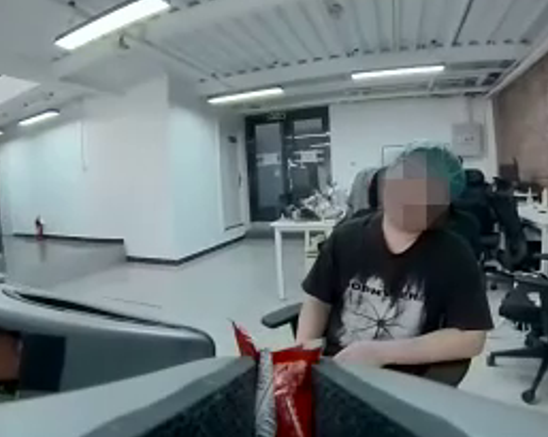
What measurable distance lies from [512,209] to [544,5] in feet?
7.536

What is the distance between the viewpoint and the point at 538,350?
1.423 m

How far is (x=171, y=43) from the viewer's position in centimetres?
350.7

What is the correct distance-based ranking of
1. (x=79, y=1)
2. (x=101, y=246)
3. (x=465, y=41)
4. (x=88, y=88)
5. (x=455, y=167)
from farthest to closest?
(x=101, y=246), (x=88, y=88), (x=465, y=41), (x=79, y=1), (x=455, y=167)

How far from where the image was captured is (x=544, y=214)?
2.415 meters

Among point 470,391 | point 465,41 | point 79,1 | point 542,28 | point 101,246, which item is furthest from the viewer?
point 101,246

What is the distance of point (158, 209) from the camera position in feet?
15.293

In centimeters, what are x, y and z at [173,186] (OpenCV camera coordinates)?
(-147.3, -46.2, 460.4)

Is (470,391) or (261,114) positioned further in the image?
(261,114)

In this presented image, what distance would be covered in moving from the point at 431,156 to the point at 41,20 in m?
3.728

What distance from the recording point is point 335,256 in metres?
1.002

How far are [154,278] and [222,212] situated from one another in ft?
6.006

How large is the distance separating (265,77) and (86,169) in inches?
132.61

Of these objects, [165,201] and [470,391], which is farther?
[165,201]

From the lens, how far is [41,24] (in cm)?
259.0

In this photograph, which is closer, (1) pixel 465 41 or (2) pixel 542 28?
(2) pixel 542 28

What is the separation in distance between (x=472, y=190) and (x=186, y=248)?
3994mm

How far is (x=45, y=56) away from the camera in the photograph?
129.41 inches

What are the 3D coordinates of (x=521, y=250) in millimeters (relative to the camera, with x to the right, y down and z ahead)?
(2055, 288, 2254)

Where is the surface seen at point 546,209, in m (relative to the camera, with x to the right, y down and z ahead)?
(2.738, -0.059, 2.609)

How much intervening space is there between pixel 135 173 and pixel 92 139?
44.34 inches

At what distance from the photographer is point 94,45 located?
3183mm

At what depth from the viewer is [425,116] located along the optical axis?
14.004ft
